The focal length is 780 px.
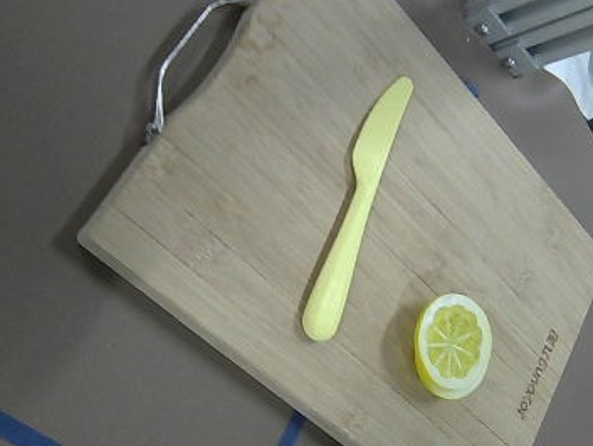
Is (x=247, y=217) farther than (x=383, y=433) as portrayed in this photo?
No

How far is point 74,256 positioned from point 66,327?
0.03m

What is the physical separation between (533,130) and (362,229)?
0.646 feet

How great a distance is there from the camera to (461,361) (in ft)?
1.53

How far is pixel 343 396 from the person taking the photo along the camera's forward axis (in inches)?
17.18

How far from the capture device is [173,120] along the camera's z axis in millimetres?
397

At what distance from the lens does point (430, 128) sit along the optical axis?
0.50 m

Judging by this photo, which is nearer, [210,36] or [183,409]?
[183,409]

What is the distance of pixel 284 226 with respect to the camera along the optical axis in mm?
426

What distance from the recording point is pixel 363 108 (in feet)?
1.53

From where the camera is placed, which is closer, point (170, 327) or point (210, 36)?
point (170, 327)

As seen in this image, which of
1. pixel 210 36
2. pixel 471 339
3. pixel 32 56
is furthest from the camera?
pixel 471 339

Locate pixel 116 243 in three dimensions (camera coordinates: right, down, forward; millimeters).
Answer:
(-85, 10, 372)

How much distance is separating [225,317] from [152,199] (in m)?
0.07

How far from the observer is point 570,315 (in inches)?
22.08

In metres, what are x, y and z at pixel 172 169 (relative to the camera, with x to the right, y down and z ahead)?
(-0.061, -0.026, 0.392)

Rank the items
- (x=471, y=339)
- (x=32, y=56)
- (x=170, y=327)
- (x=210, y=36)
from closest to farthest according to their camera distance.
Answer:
(x=32, y=56), (x=170, y=327), (x=210, y=36), (x=471, y=339)

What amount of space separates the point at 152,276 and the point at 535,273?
28.8 centimetres

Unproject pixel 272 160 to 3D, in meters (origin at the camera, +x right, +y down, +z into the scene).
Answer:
(-0.013, -0.033, 0.427)

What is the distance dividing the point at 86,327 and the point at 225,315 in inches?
2.73

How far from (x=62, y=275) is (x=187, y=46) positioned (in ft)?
0.45

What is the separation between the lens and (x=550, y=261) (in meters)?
0.55

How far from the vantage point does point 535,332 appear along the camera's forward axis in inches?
21.14
